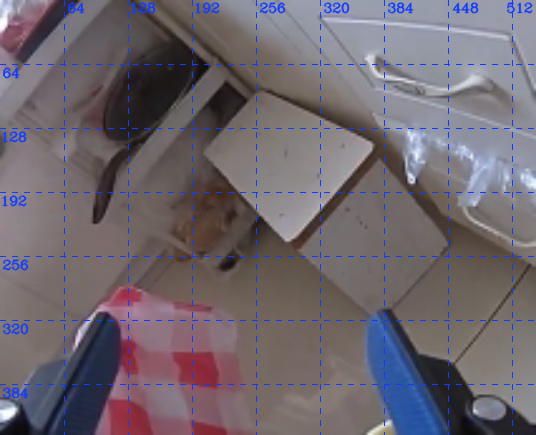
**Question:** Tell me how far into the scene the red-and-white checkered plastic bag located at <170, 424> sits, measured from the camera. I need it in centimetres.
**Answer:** ~44.3 cm

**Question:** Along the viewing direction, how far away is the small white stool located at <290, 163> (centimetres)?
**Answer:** ~65.7 cm

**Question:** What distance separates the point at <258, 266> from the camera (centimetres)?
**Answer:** ~96.8 cm

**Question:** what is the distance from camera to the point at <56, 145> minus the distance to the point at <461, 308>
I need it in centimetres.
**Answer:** ~26.7 cm

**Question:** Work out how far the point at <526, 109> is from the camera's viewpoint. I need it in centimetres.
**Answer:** ~26.5 cm

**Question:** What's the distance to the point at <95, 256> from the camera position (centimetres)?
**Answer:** ~114.2 cm

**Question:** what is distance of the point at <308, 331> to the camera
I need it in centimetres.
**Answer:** ~79.3 cm

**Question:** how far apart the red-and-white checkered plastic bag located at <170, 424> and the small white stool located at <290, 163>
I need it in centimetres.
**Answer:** ~38.9 cm

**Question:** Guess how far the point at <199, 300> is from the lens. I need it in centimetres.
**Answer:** ~103.0 cm

